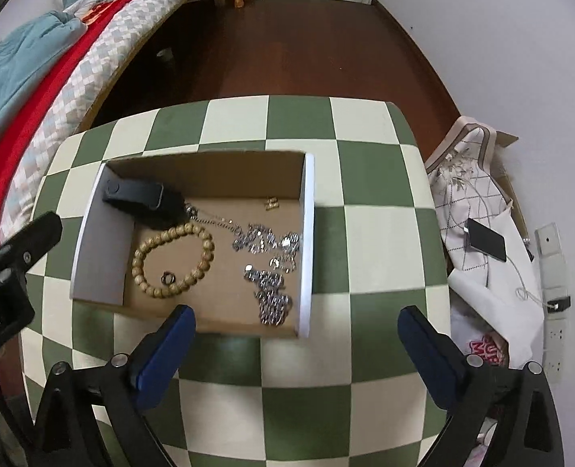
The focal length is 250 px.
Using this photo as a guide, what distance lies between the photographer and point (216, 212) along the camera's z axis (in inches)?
9.02

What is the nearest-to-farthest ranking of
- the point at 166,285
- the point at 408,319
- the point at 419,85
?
the point at 408,319
the point at 166,285
the point at 419,85

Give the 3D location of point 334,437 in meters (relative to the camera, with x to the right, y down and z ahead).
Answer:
(0.041, 0.183, 0.163)

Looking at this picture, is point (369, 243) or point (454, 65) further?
point (454, 65)

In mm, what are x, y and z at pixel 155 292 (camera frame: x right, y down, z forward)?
(-121, 53, 199)

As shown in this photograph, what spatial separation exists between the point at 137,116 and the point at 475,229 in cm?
70.9

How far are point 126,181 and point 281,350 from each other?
0.628 ft

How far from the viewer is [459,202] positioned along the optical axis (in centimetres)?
49.3

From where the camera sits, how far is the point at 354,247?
0.219m

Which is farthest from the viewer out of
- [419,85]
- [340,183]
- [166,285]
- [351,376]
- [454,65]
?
[419,85]

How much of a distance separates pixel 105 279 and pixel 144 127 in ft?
0.685

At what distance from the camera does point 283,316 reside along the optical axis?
7.69 inches

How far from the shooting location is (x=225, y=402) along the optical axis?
17.6 centimetres

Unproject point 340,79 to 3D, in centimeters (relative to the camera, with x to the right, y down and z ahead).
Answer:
(22.5, -67.1, 91.6)

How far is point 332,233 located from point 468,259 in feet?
1.534

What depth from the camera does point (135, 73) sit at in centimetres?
98.7

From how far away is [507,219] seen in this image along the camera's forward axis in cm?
48.8

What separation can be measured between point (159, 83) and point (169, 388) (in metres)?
1.274

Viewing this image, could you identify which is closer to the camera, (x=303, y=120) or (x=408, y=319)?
(x=408, y=319)

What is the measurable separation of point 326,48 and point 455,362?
4.529 ft

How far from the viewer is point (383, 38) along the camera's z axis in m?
1.085

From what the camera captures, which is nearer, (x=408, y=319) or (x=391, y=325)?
(x=408, y=319)

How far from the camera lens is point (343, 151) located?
0.251 m
